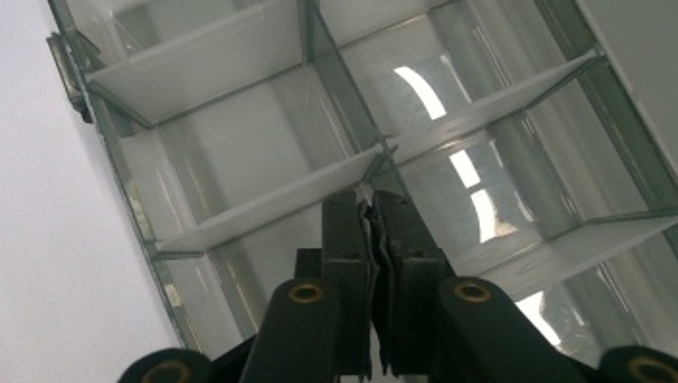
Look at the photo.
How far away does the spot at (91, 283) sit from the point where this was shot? Somewhere near 5.5 inches.
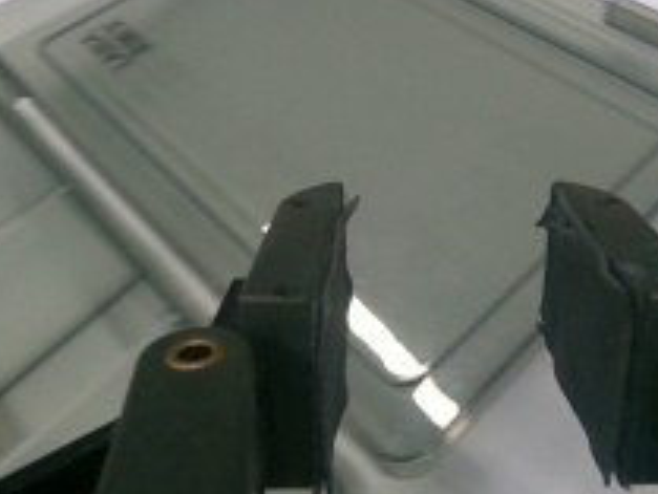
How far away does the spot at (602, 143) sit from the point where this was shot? Somewhere near 7.0 inches.
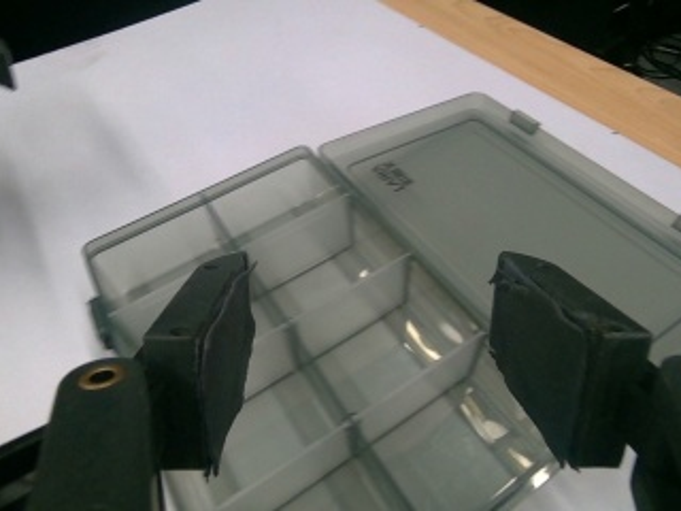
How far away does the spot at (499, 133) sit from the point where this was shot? Somewhere near 12.4 inches.
